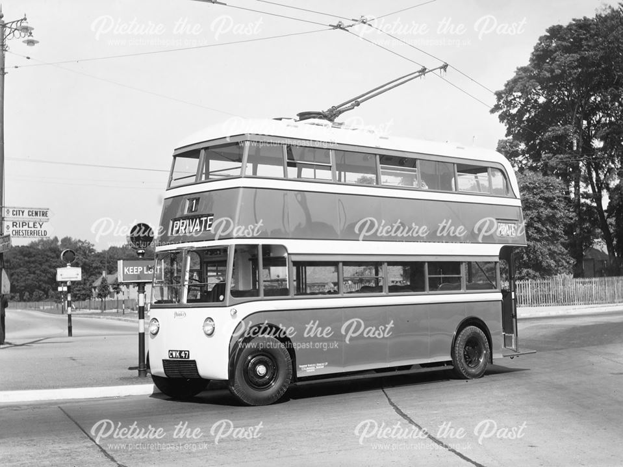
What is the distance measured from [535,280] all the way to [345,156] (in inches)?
1191

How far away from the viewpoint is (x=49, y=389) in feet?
41.2

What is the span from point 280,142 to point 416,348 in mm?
4469

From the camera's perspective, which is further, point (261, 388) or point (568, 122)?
point (568, 122)

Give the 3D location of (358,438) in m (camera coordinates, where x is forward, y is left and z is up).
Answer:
(8.54, -0.53, -2.29)

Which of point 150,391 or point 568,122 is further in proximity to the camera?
point 568,122

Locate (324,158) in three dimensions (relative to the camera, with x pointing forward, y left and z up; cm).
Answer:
(1263, -21, 124)

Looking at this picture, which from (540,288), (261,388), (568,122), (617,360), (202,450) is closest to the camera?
(202,450)

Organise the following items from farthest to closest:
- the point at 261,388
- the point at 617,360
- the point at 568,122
1. the point at 568,122
2. the point at 617,360
3. the point at 261,388

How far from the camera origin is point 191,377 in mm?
11315

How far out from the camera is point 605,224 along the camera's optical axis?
50.6 metres

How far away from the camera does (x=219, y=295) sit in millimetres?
11348

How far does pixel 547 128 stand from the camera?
160ft

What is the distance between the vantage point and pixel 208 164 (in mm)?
11987

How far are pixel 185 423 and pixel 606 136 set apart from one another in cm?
4449

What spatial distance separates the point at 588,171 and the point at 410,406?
1666 inches

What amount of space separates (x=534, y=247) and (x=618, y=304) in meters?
6.24

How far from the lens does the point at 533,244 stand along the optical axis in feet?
135

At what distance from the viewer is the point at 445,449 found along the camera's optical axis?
7926mm

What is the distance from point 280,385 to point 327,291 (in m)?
1.82

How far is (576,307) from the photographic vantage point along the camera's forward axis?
38634 mm

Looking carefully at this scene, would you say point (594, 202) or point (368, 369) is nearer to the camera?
point (368, 369)

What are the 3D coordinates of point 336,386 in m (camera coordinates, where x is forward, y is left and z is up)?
(13.88, -0.46, -2.77)
